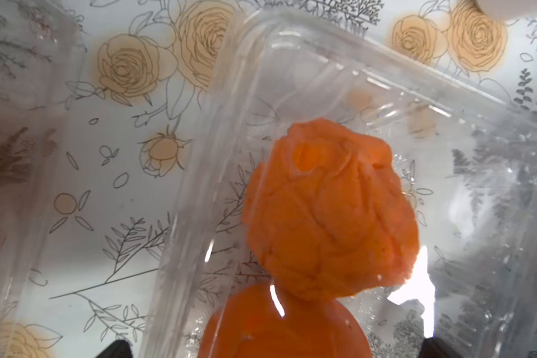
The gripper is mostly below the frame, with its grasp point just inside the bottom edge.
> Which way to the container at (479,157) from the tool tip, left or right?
Right
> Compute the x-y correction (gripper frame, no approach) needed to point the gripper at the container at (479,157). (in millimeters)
Right 121 mm and up 23 mm
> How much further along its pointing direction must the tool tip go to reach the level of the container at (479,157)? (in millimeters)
Roughly 98 mm
